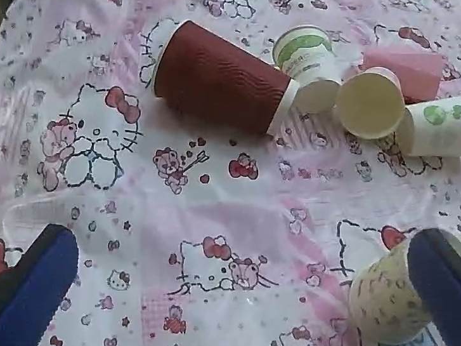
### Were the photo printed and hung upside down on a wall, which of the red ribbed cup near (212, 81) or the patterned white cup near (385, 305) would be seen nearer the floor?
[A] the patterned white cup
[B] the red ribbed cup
B

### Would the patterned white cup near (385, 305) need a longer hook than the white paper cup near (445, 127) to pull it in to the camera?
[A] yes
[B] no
B

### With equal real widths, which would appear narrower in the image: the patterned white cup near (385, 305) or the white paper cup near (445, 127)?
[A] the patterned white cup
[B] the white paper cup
B

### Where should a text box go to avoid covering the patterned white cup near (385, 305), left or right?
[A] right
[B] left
B

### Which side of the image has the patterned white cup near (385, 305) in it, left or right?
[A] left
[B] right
B

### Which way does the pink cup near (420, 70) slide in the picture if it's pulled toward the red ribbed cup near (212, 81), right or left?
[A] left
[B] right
A

